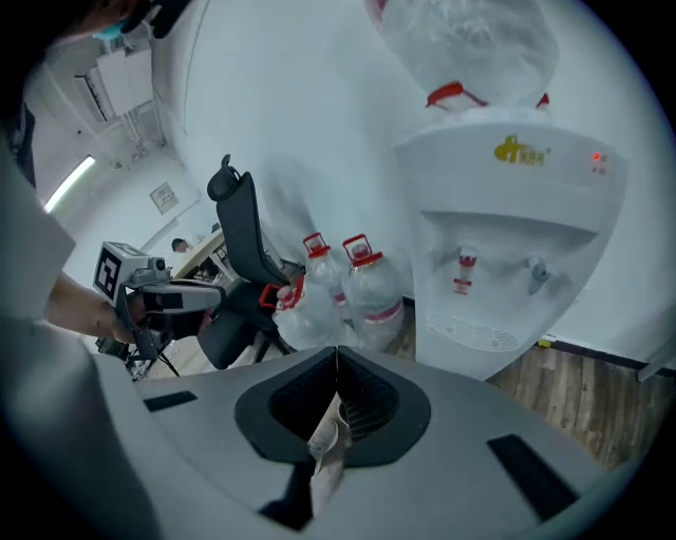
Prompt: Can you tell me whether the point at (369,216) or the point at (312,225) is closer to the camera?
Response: the point at (369,216)

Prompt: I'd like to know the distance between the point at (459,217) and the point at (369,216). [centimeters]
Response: around 48 centimetres

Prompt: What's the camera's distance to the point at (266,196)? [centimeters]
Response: around 102 centimetres

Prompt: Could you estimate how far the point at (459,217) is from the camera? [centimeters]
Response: around 17 centimetres

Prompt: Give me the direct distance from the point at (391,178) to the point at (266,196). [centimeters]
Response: around 91 centimetres

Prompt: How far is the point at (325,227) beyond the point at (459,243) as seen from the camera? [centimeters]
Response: around 65 centimetres

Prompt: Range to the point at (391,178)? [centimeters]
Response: around 46 centimetres

